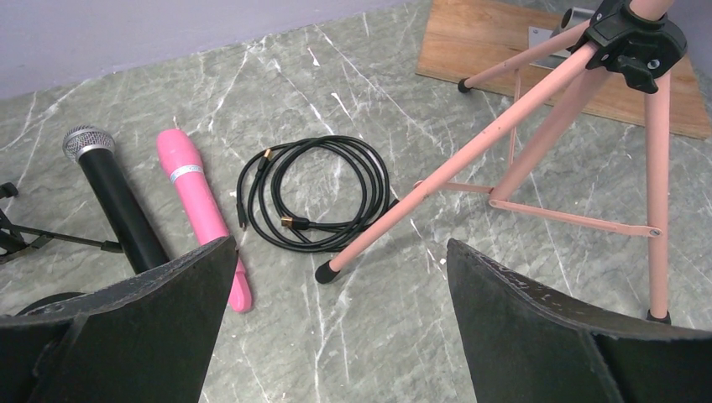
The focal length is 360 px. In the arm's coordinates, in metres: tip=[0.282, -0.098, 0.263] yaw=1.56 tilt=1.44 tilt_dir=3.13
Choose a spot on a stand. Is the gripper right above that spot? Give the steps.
Stand: at (629, 42)
Where the gripper would land: (335, 351)
Offset right in the picture ≈ 0.167 m
Offset up in the picture ≈ 0.134 m
Picture right, in the arm's axes = (cos(yaw), sin(yaw)) = (cos(1.56), sin(1.56)) = (0.011, 1.000)
Picture up, in the arm's axes = (-sin(yaw), cos(yaw)) = (-1.000, 0.011)
Move = offset right * picture right + offset up * picture up = 0.167 * (0.011, 1.000) + 0.134 * (-1.000, 0.011) = (-0.132, 0.168) m
Target = tip + move = (0.282, -0.098) + (-0.132, 0.168) = (0.150, 0.070) m
Distance to move = sqrt((-0.132)^2 + 0.168^2) = 0.214 m
Lined up (within 0.02 m)? 0.214 >= 0.02, so no
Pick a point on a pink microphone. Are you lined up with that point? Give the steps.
Pink microphone: at (179, 155)
Where the gripper would land: (335, 351)
Offset right in the picture ≈ -0.190 m
Offset up in the picture ≈ 0.200 m
Picture right, in the arm's axes = (cos(yaw), sin(yaw)) = (cos(1.56), sin(1.56)) = (0.011, 1.000)
Picture up, in the arm's axes = (-sin(yaw), cos(yaw)) = (-1.000, 0.011)
Move = offset right * picture right + offset up * picture up = -0.190 * (0.011, 1.000) + 0.200 * (-1.000, 0.011) = (-0.202, -0.188) m
Target = tip + move = (0.282, -0.098) + (-0.202, -0.188) = (0.080, -0.286) m
Distance to move = sqrt((-0.202)^2 + (-0.188)^2) = 0.276 m
Lined up (within 0.02 m)? 0.276 >= 0.02, so no
